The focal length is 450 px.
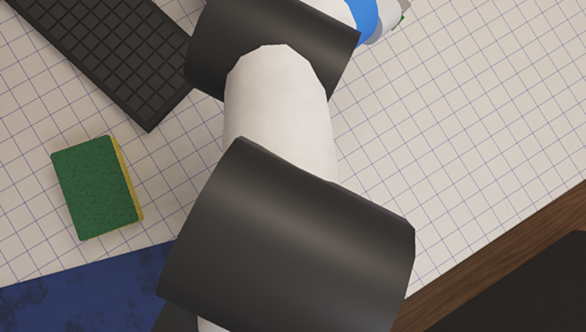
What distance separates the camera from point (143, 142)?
23.08 inches

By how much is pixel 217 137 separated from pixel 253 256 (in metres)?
0.39

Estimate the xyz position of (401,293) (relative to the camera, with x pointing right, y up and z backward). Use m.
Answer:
(0.055, -0.064, -0.227)

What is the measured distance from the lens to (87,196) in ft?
1.79

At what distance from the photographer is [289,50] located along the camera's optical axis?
1.105 ft

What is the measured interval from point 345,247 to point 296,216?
0.098 feet

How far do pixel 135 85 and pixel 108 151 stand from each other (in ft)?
0.30

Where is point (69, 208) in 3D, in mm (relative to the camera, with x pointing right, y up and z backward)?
(-270, -51, -542)

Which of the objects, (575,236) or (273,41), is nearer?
(273,41)

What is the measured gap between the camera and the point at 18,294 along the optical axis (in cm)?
55.9

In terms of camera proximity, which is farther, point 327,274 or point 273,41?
point 273,41

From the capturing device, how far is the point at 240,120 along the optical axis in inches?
11.83

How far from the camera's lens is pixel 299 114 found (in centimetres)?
29.7

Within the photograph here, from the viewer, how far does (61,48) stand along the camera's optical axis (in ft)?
1.88

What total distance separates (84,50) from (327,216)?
0.47m

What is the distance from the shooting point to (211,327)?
308 millimetres

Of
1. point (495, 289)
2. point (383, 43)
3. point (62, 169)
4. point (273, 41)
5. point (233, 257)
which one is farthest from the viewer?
point (495, 289)
